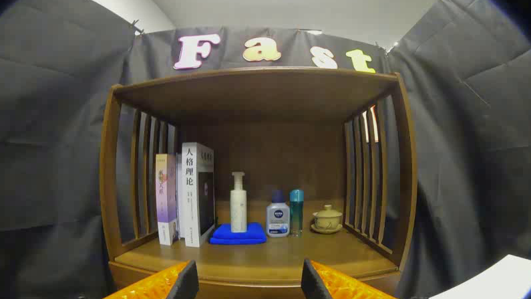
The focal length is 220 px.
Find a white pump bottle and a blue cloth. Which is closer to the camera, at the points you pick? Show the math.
White pump bottle: pixel (237, 194), depth ≈ 55.9 cm
Blue cloth: pixel (225, 237), depth ≈ 49.2 cm
Compare the depths: 49.2 < 55.9
Closer: blue cloth
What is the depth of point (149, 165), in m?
0.49
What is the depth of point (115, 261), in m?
0.33
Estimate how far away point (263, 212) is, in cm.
65.4
